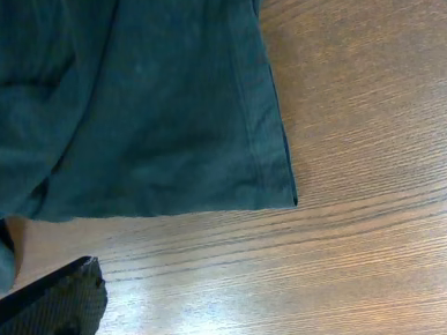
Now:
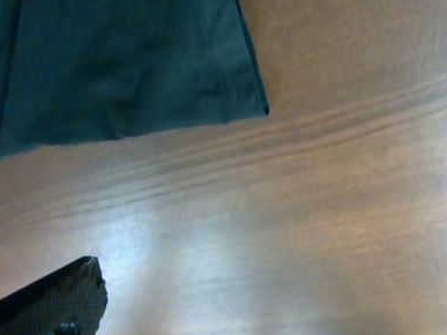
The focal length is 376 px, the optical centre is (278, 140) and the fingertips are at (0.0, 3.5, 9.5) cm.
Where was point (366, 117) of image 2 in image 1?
[389, 211]
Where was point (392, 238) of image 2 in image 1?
[412, 328]
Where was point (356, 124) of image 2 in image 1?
[379, 217]
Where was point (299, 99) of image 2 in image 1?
[327, 191]
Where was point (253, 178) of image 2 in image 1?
[279, 260]
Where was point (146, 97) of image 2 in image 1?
[186, 183]
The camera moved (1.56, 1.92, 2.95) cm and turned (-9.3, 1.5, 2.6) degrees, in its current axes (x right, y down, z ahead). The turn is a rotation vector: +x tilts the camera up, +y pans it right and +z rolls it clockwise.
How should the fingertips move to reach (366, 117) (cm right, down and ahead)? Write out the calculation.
Same point in image 1: (389, 211)
Lens distortion: small
Without the rotation = (389, 211) rotated by (9.3, -1.5, -2.6) degrees = (378, 144)
Disparity in y = 144 - 117 = 27 px
Pixels from centre = 144 - 140 = 4 px
Depth = (focal length * move down - pixels from centre * move ahead) / disparity = (376 * 1.92 - 4 * 2.95) / 27 = (721.92 - 11.8) / 27 = 710.12 / 27 = 26.3 cm
Right of the camera = (x - centre x) * depth / focal length = (366 - 278) * 26.3 / 376 = 6.2 cm
Down from the camera = (y - centre y) * depth / focal length = (117 - 140) * 26.3 / 376 = -1.6 cm
Offset = (right, down, depth) - fingertips = (6.2, -1.6, 26.3) - (0.0, 3.5, 9.5) = (6.2, -5.1, 16.8) cm
Between the fingers? no
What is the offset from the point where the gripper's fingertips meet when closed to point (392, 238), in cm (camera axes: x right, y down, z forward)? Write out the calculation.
Same point in image 1: (412, 328)
Lens distortion: small, but the parallax is too slight for a reliable depth
Estimated depth: about 30.7 cm
Right of the camera = (x - centre x) * depth / focal length = (392 - 278) * 30.7 / 376 = 9.3 cm
Down from the camera = (y - centre y) * depth / focal length = (238 - 140) * 30.7 / 376 = 8.0 cm
Offset = (right, down, depth) - fingertips = (9.3, 8.0, 30.7) - (0.0, 3.5, 9.5) = (9.3, 4.5, 21.2) cm
Between the fingers? no
